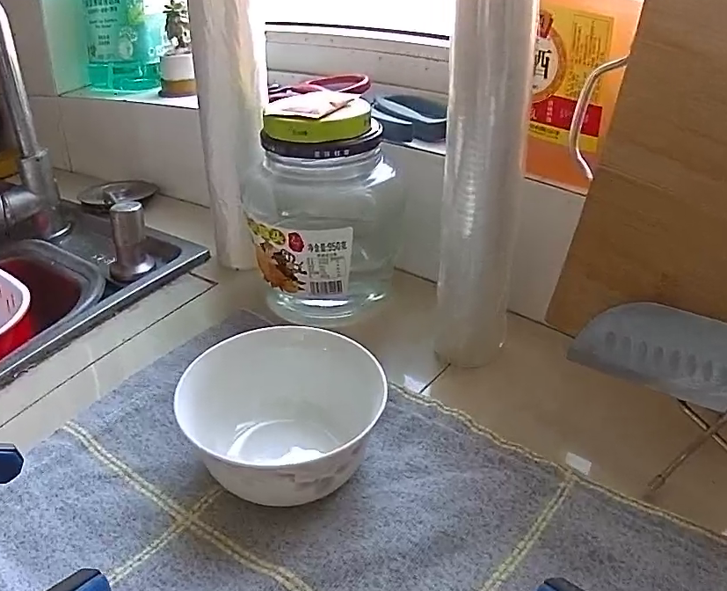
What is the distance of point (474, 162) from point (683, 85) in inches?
5.04

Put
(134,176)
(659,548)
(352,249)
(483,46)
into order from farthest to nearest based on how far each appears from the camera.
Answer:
1. (134,176)
2. (352,249)
3. (483,46)
4. (659,548)

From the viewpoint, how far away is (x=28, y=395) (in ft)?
1.329

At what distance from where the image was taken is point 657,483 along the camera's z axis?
0.329 metres

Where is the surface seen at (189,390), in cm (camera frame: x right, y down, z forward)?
(-9.1, 4.8, 33.2)

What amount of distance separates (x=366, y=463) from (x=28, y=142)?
48.1 centimetres

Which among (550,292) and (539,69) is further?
(550,292)

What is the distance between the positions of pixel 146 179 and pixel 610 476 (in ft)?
1.886

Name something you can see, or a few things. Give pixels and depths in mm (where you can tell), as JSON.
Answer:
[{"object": "glass jar", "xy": [320, 222]}, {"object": "paper-wrapped roll", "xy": [229, 114], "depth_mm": 477}]

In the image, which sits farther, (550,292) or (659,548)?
(550,292)

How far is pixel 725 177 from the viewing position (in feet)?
0.997

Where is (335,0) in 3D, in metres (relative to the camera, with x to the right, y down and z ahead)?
(-0.025, -0.312, 0.638)

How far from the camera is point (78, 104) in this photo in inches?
28.49

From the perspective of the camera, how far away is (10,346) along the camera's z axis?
0.458 meters

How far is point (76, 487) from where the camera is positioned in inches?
13.05

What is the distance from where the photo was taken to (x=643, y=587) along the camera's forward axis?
0.899ft

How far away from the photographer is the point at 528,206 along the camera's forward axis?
44.1cm

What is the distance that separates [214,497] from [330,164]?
0.720 ft
